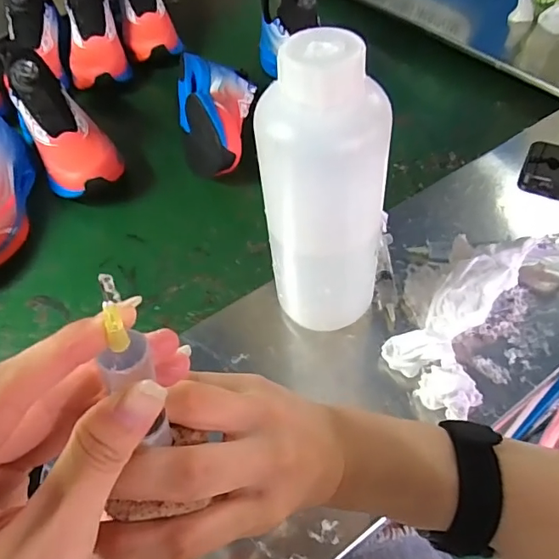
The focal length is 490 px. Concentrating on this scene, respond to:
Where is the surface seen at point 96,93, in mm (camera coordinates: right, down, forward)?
(-298, -302, 796)

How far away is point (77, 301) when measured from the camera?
0.545 m

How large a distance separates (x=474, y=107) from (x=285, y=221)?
1.757 ft

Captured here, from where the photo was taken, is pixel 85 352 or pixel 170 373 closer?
pixel 85 352

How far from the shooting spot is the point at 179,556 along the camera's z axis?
17.9cm

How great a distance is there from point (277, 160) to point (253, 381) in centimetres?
16.5

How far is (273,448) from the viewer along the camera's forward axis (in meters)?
0.211

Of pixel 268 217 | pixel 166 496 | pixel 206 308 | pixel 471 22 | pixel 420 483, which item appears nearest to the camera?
pixel 166 496

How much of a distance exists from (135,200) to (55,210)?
3.99 inches

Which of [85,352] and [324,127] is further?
[324,127]

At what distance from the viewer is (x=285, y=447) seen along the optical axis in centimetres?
21.4

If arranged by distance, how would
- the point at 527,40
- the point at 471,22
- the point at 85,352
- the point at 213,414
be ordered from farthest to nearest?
the point at 471,22 > the point at 527,40 > the point at 213,414 > the point at 85,352

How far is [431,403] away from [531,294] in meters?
0.161

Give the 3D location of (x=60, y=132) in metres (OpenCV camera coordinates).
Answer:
(-0.280, -0.189, 0.627)

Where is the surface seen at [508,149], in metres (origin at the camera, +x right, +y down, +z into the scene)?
(0.279, -0.158, 0.596)

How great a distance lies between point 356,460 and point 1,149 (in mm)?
594

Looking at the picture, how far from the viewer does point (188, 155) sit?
668 millimetres

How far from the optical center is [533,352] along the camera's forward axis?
17.08 inches

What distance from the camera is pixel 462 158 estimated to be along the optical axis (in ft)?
2.129

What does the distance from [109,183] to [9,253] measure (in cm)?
15.1

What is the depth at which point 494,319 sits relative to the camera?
451mm

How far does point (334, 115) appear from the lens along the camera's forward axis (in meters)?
0.296

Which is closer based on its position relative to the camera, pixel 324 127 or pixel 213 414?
pixel 213 414
